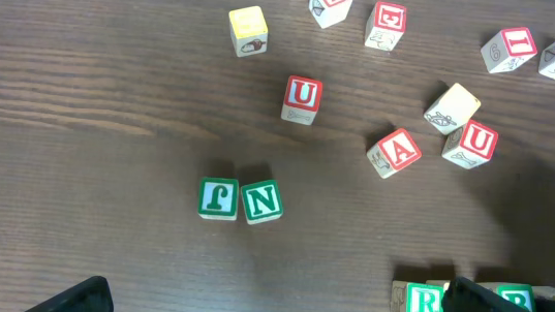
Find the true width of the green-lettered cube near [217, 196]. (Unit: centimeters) about 2.9 cm
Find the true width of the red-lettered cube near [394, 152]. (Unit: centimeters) about 3.8 cm
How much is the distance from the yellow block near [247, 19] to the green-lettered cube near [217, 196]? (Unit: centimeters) about 16.6 cm
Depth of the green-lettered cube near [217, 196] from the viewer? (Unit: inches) about 10.5 in
